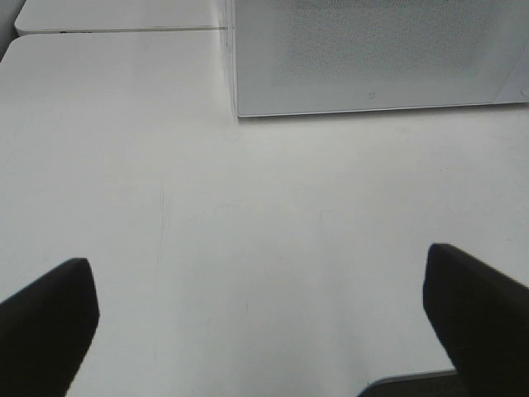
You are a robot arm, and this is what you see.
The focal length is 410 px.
tool tip to the microwave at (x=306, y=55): 383 mm.
